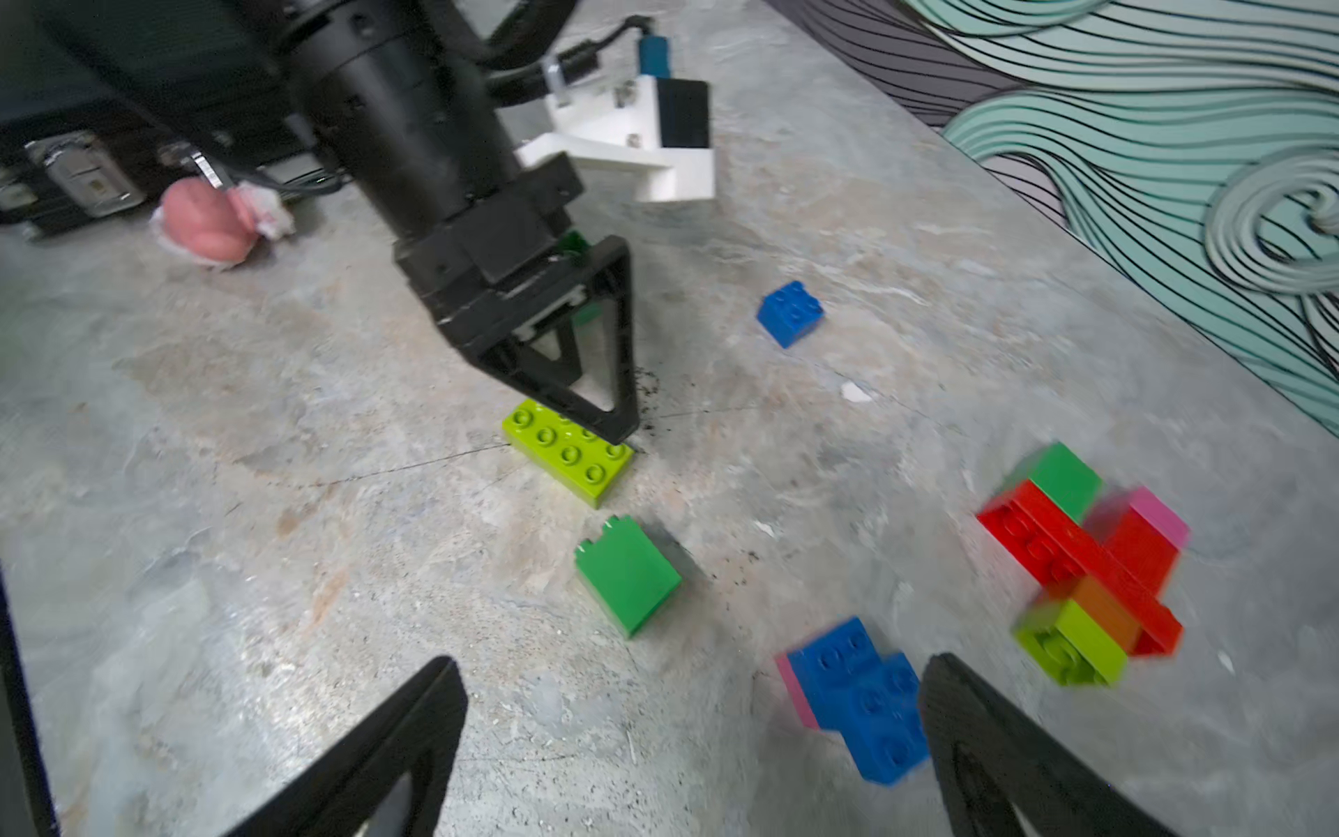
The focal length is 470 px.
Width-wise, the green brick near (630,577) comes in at 3.3 cm.
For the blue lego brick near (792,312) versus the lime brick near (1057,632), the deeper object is the blue lego brick.
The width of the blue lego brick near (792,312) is 3.6 cm.
